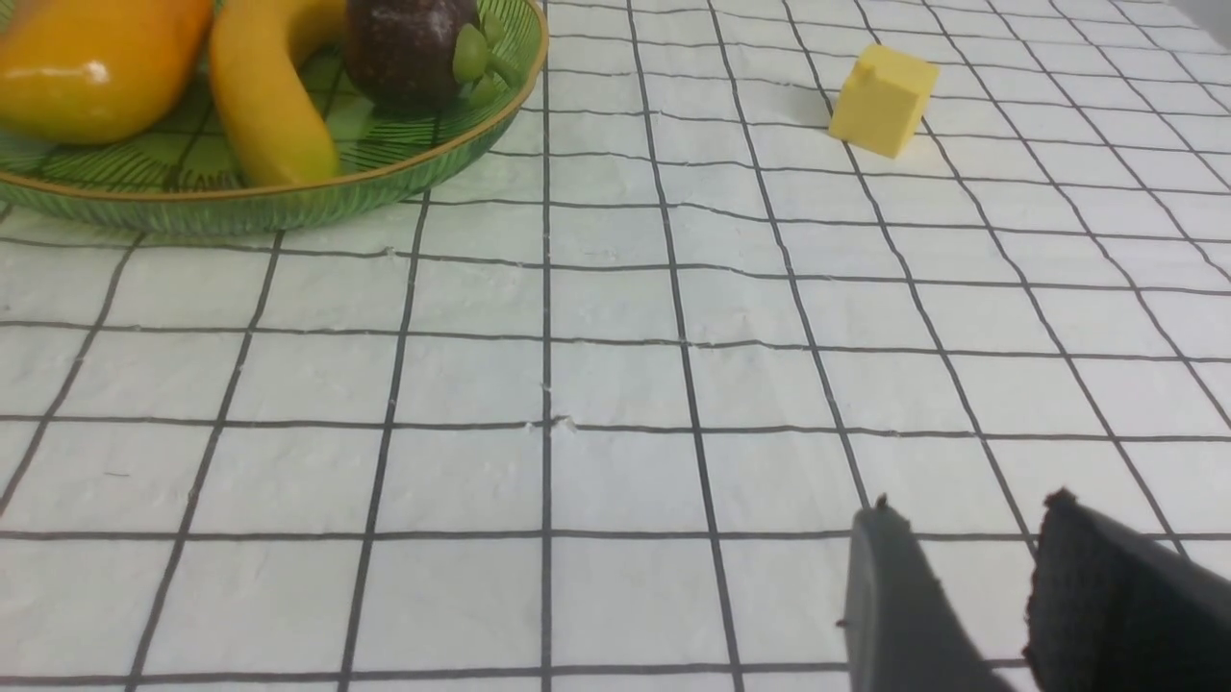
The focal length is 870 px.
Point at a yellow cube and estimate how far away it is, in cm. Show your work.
Location: (883, 99)
Endpoints: (864, 148), (901, 53)
Size in pixels = sqrt((901 - 864)^2 + (148 - 53)^2) = 102 px
Physical size: about 4.5 cm
Distance from the camera = focal length * physical size / size in pixels = 870 * 4.5 / 102 = 38.4 cm
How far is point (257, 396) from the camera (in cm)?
26.8
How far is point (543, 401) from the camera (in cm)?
27.9
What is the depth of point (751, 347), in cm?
30.8
